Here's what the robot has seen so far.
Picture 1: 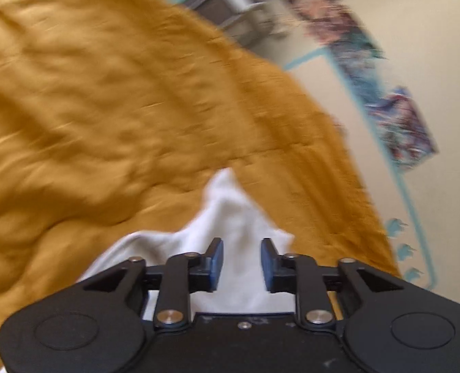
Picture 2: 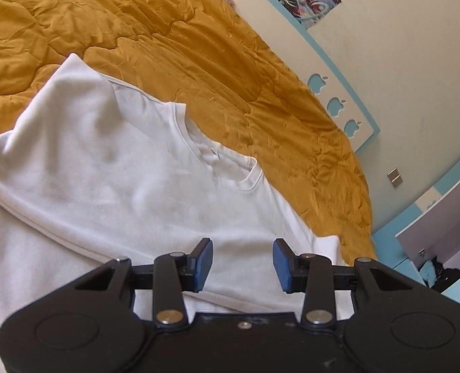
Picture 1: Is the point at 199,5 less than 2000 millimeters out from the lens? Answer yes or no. Yes.
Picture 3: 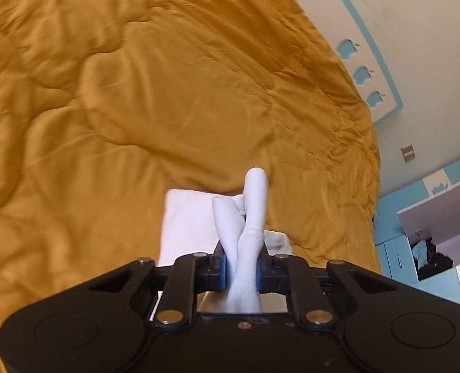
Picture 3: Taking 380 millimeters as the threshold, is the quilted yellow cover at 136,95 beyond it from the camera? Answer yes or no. No.
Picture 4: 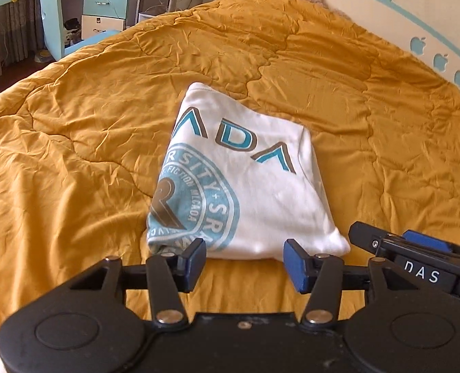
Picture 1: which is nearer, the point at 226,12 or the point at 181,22 point at 181,22
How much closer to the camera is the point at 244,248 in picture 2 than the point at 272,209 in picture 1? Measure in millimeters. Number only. 248
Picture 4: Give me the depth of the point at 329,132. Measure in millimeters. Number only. 554
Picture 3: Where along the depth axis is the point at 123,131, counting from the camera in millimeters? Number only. 259
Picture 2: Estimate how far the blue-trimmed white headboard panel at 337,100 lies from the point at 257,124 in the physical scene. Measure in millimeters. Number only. 731
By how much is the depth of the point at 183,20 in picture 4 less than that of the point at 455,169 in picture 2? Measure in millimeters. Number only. 748
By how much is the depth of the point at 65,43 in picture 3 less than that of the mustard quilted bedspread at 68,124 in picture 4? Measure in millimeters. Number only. 118
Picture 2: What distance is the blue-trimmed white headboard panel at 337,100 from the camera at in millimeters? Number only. 1218
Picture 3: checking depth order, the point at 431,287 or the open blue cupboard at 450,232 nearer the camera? point at 431,287
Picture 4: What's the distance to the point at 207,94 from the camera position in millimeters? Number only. 450
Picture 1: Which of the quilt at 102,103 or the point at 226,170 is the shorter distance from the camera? quilt at 102,103
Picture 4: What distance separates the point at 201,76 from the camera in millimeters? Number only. 533
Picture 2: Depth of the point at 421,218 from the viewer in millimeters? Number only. 1230
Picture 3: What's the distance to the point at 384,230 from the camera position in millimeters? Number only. 1672
